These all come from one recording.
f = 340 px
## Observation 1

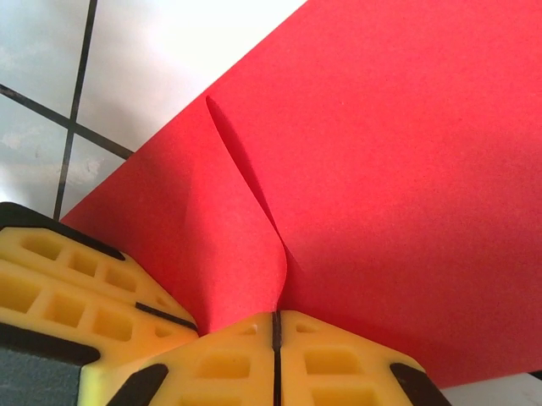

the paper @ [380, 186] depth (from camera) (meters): 0.08
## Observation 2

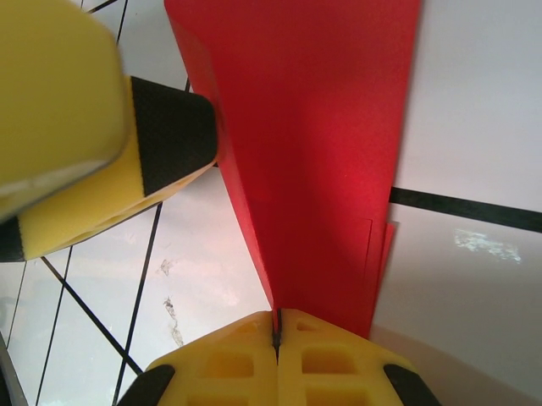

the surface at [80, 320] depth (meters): 0.20
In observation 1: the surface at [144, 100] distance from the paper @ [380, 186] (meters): 0.08
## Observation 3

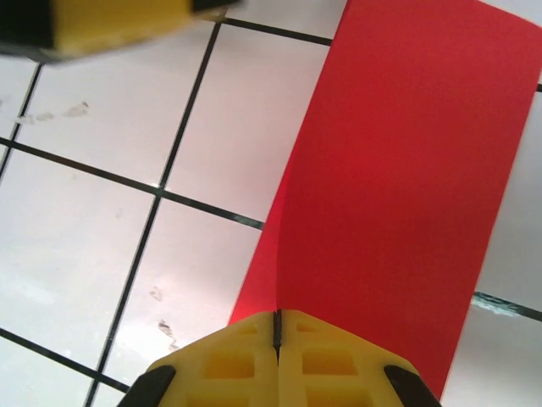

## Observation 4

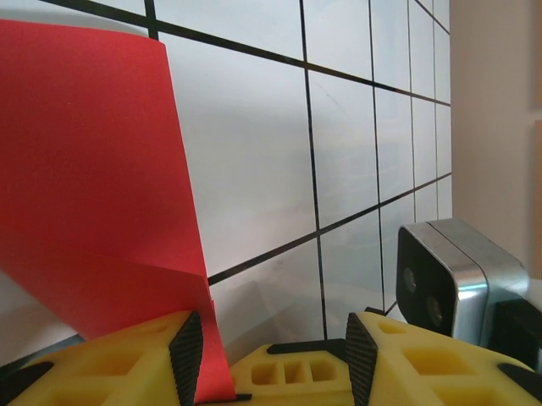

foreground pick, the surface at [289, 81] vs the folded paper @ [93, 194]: folded paper @ [93, 194]
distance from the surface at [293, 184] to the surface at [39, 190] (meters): 0.12
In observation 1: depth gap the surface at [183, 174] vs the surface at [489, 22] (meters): 0.04
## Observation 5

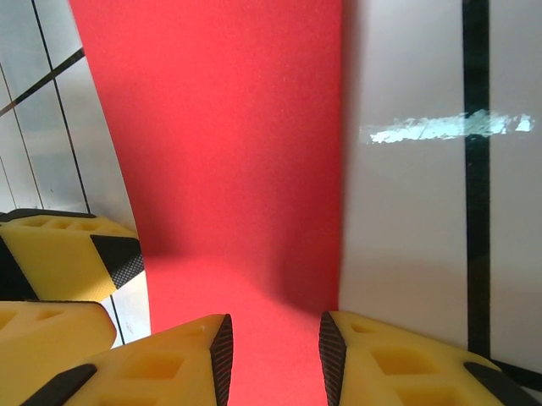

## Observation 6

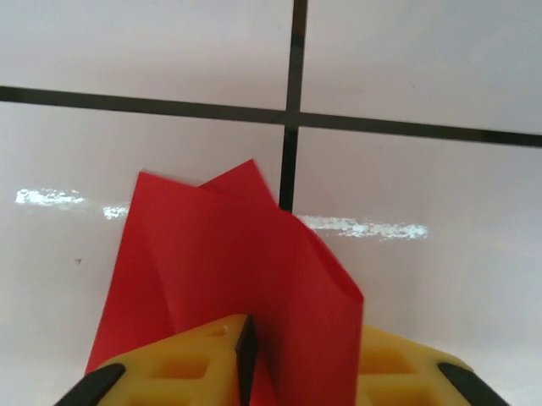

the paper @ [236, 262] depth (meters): 0.09
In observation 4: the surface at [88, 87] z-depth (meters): 0.10
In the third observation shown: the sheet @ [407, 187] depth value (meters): 0.15
